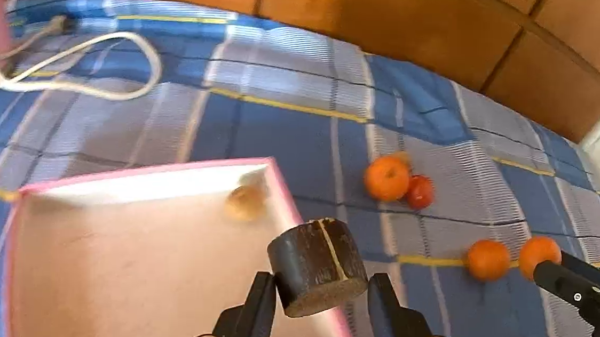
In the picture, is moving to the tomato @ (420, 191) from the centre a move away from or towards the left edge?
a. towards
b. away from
b
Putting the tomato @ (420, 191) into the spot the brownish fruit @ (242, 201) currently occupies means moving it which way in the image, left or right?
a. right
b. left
b
